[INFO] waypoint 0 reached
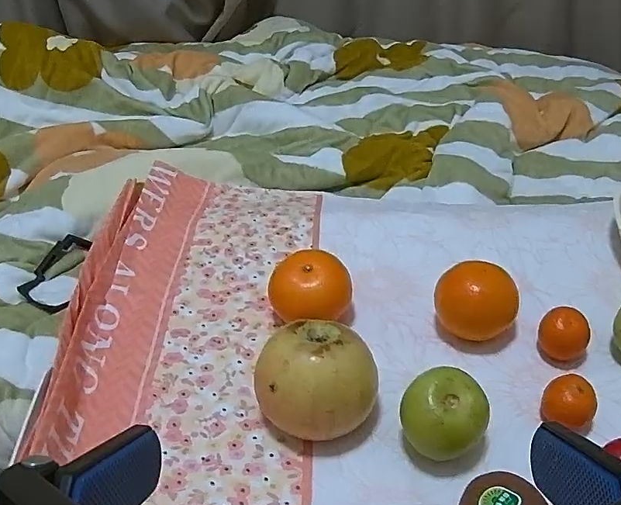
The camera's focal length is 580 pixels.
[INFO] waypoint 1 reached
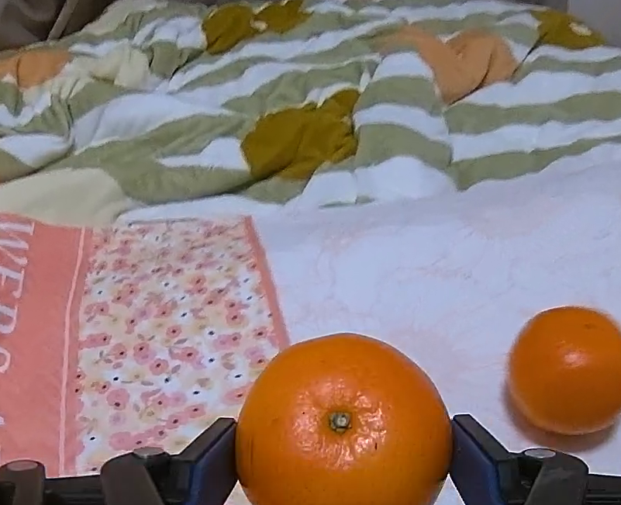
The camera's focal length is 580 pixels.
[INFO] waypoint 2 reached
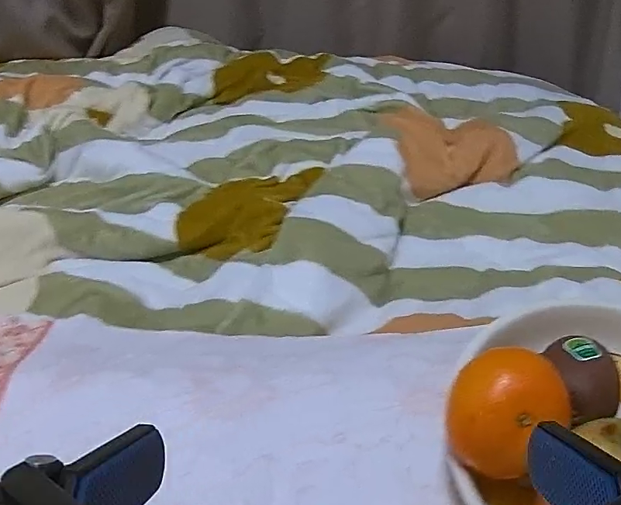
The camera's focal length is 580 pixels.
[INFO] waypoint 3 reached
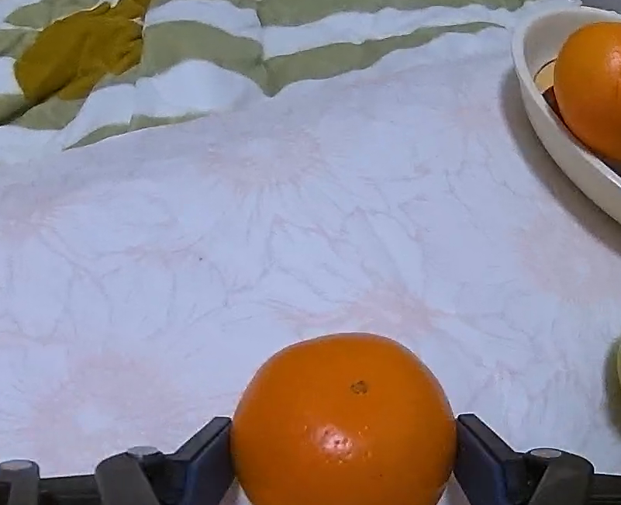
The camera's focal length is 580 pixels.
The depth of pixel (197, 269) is 20.5 cm.
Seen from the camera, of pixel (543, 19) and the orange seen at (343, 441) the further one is pixel (543, 19).
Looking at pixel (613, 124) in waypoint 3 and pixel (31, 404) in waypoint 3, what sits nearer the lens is pixel (31, 404) in waypoint 3.
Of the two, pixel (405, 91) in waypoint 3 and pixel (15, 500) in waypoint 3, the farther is pixel (405, 91) in waypoint 3.
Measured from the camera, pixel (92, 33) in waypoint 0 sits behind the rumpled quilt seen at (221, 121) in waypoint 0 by 34.9 cm.
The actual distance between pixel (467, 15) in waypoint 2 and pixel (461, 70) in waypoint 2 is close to 21.2 cm.
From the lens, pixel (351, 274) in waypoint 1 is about 31.3 cm away.
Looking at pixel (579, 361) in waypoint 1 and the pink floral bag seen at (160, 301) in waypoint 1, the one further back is the pink floral bag seen at (160, 301) in waypoint 1.
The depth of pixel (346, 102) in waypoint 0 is 110.4 cm.
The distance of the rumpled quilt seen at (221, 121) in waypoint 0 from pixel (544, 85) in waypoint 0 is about 72.4 cm.
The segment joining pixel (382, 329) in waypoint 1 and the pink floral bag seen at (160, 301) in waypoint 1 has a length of 12.0 cm.
